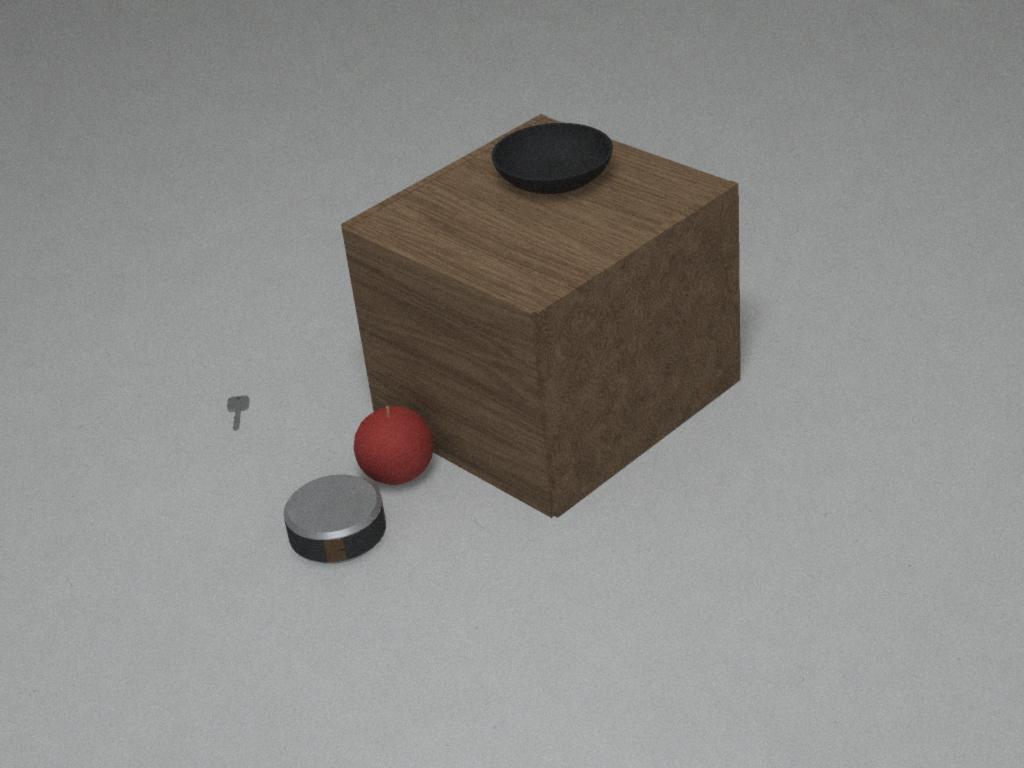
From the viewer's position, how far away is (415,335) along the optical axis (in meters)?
1.418

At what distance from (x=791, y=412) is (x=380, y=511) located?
15.47 inches

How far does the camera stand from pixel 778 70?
2.077 meters

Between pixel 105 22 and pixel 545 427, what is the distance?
1364 mm

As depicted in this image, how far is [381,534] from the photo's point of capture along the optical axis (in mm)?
1393

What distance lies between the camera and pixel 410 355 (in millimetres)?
1440

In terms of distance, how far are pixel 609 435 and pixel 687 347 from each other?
4.45 inches

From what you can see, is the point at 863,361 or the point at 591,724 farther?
the point at 863,361

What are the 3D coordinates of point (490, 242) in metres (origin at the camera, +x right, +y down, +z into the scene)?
(-0.018, -0.120, 1.376)

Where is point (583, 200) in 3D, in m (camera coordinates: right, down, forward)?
(0.062, -0.160, 1.420)

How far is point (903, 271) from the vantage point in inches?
65.72

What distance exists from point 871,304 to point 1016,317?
13.9cm

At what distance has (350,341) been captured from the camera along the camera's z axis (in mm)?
1656

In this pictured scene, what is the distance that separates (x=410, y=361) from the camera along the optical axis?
4.741ft

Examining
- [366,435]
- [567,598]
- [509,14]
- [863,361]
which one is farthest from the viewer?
[509,14]

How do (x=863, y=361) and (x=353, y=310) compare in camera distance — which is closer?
(x=863, y=361)

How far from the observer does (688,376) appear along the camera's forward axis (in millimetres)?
1473
